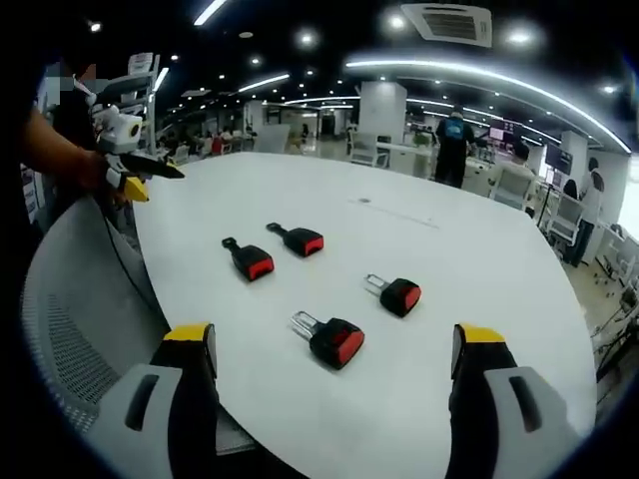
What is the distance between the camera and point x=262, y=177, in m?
0.948 metres
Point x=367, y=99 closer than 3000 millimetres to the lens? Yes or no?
no
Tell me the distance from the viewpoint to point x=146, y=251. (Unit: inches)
14.8 inches
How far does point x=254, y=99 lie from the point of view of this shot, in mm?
5123 millimetres
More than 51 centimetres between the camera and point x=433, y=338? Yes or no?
no
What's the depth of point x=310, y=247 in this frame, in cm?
38.1 centimetres
